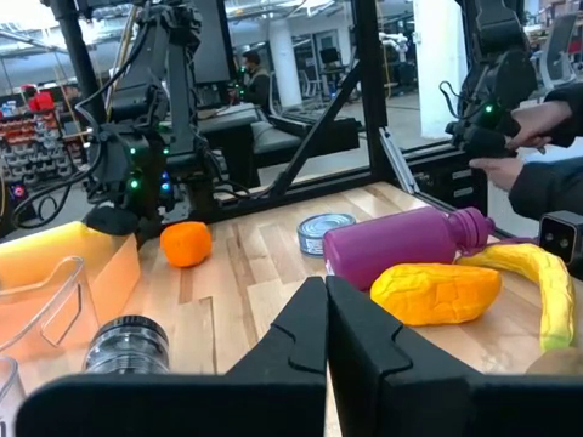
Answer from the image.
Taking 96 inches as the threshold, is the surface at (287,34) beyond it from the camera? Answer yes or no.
Yes
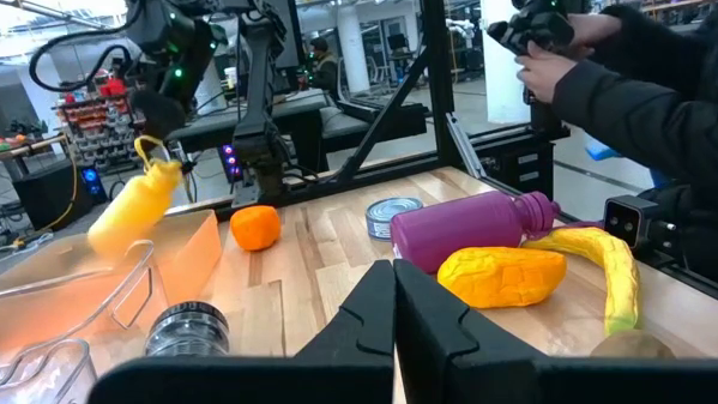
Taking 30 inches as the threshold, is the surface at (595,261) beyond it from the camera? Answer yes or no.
No
